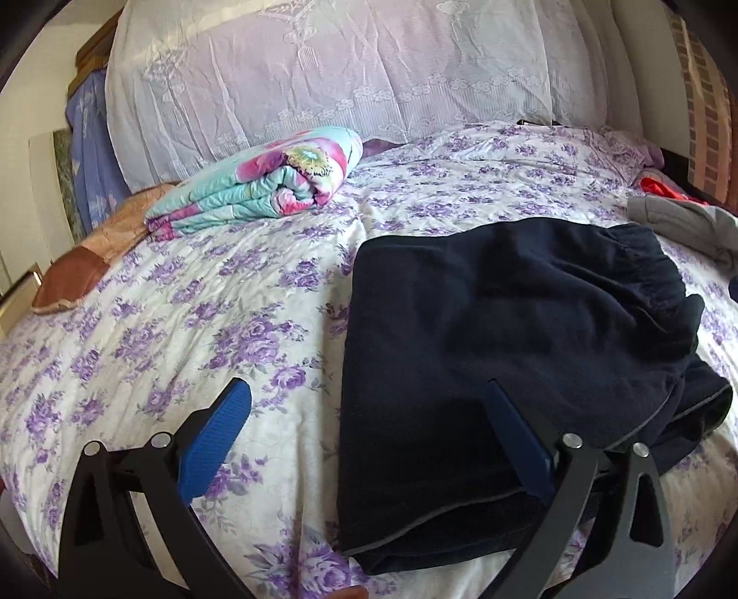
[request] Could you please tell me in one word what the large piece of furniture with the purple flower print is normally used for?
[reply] Sleeping
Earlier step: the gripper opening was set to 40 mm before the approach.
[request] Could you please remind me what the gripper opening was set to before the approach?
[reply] The gripper opening was set to 40 mm.
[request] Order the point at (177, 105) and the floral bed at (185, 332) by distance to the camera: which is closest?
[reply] The nearer one is the floral bed at (185, 332).
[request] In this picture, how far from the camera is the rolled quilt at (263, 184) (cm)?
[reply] 42.5 cm from the camera.
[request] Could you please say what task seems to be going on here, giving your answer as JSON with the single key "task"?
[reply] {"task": "folding a dark garment"}
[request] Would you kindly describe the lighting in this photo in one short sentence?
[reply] The scene is lit well enough to see clearly, with a bright, pale curtain at the back.
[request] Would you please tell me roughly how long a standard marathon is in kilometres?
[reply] A standard marathon is about 42.2 kilometres long.
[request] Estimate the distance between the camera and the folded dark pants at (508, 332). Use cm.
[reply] Maybe 14.5 cm.
